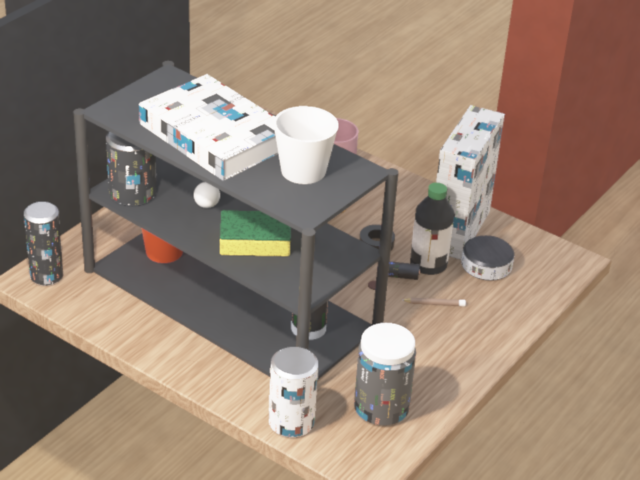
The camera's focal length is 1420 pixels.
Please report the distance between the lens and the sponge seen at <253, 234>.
2.10 m.
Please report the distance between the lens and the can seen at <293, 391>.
1.98 m.
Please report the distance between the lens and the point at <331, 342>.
2.19 m.
